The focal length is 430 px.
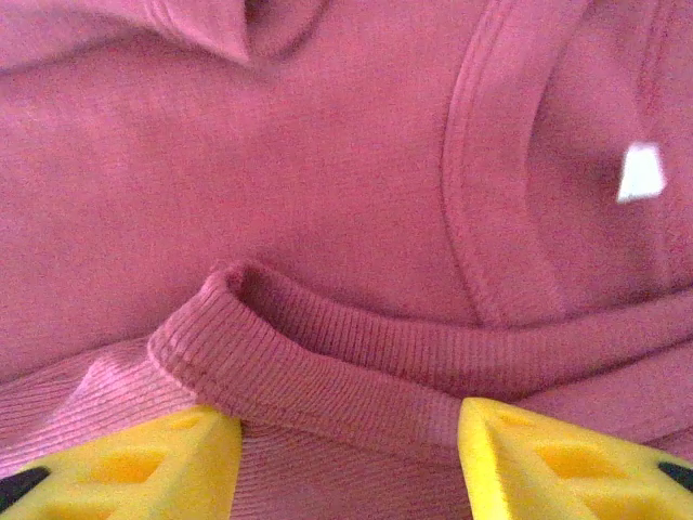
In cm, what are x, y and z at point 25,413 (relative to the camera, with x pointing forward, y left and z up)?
(10.8, 8.1, -3.9)

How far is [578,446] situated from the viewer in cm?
6.9

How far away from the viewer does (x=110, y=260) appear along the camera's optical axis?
112 millimetres

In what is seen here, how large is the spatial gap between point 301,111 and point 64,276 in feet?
0.252

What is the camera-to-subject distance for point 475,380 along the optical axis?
106 millimetres

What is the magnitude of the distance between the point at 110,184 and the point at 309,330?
2.53 inches

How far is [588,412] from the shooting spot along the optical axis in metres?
0.101

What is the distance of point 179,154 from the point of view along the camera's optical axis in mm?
109

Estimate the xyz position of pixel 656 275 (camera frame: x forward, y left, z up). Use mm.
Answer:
(105, -78, -4)

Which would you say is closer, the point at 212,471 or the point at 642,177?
the point at 212,471

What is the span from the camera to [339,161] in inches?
4.21

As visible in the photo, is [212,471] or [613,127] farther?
[613,127]

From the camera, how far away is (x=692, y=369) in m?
0.102

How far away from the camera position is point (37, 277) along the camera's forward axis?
0.113 metres

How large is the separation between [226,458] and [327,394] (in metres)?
0.024

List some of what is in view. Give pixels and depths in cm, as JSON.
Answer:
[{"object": "raised ribbed hem", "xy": [326, 369], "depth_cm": 9.6}]

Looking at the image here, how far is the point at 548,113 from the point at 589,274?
41 millimetres
